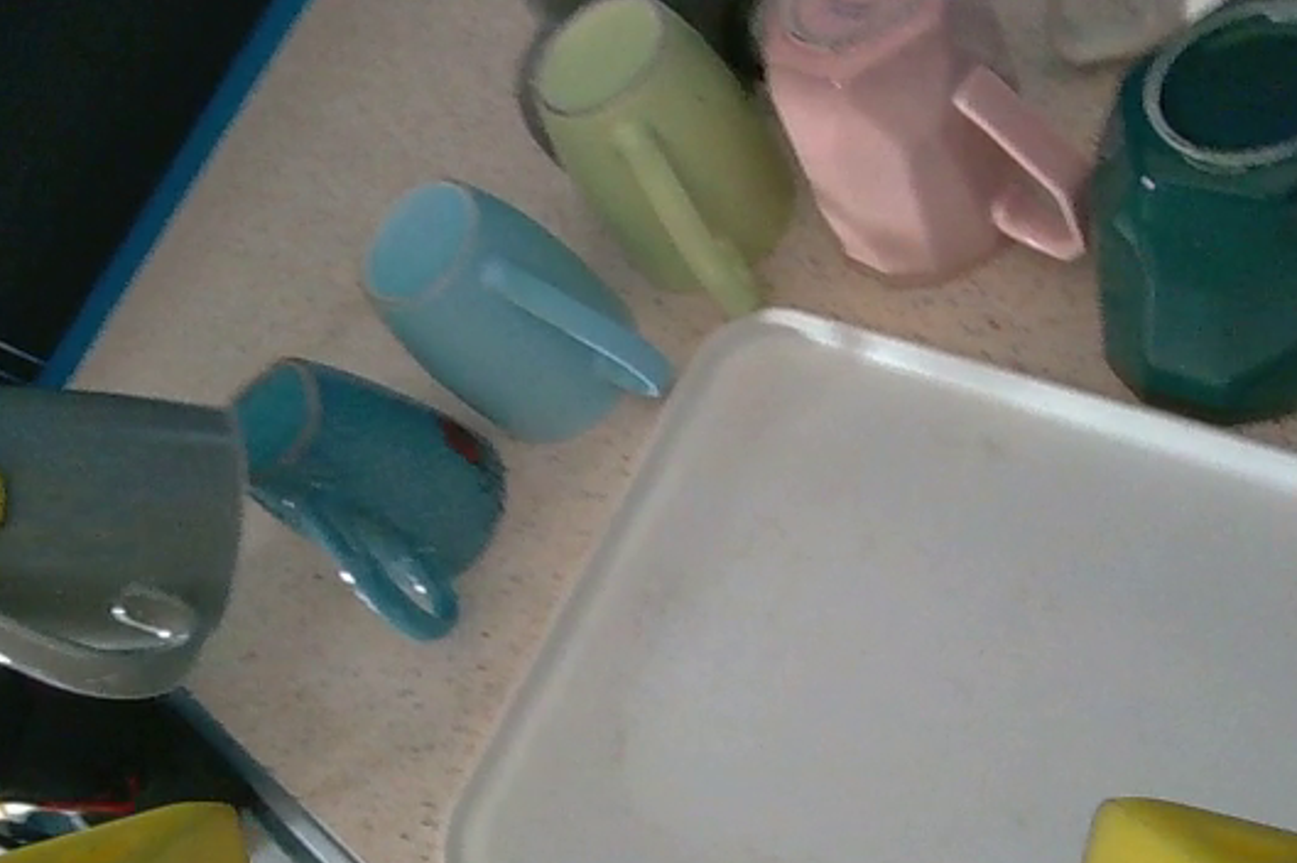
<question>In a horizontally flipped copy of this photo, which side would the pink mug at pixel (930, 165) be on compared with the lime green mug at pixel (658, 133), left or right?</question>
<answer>left</answer>
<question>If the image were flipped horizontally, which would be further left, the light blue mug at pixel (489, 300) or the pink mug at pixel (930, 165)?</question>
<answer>the pink mug</answer>
